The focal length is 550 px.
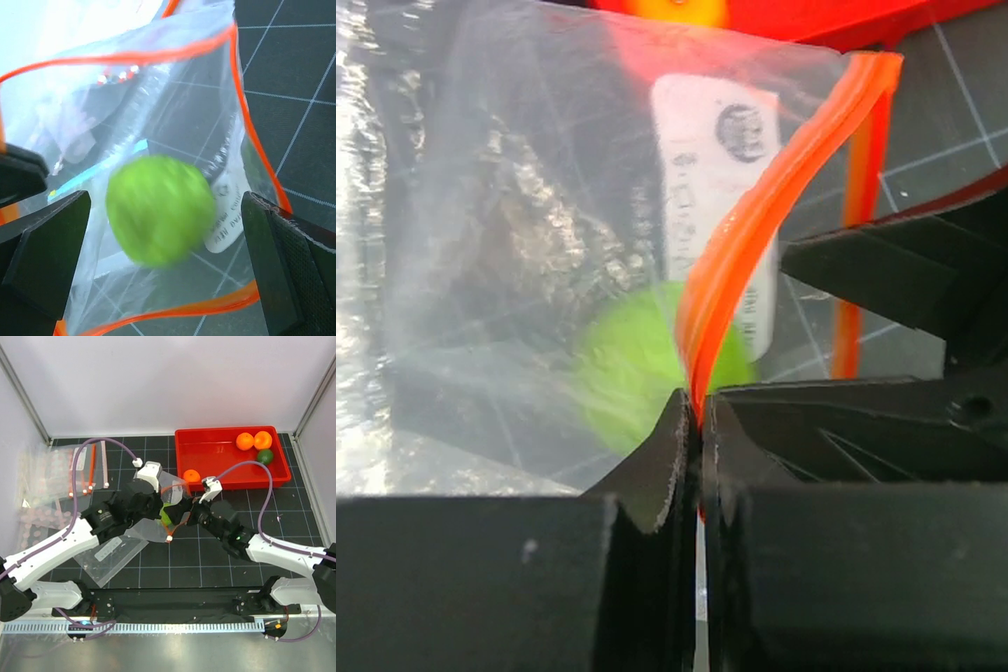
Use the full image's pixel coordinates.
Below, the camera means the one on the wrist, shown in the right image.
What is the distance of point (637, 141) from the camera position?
12.31 inches

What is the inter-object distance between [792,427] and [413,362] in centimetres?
26.8

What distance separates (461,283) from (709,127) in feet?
0.572

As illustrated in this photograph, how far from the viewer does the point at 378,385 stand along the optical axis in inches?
13.42

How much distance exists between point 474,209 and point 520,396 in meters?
0.117

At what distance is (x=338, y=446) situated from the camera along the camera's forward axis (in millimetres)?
333

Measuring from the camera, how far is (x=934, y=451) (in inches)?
5.02

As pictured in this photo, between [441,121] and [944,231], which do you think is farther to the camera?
[441,121]

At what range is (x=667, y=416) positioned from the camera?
0.409ft

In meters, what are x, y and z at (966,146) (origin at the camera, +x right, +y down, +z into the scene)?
(0.236, -0.152, 0.422)

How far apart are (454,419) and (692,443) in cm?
25.3

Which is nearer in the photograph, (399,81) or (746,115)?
(746,115)

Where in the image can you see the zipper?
(753, 238)

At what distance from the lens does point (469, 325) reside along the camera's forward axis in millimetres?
338

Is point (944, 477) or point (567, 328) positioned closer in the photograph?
point (944, 477)

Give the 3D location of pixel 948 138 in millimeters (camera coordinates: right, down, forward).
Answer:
(220, -157, 420)

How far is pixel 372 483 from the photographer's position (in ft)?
1.088

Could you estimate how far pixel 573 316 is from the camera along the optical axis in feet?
1.050
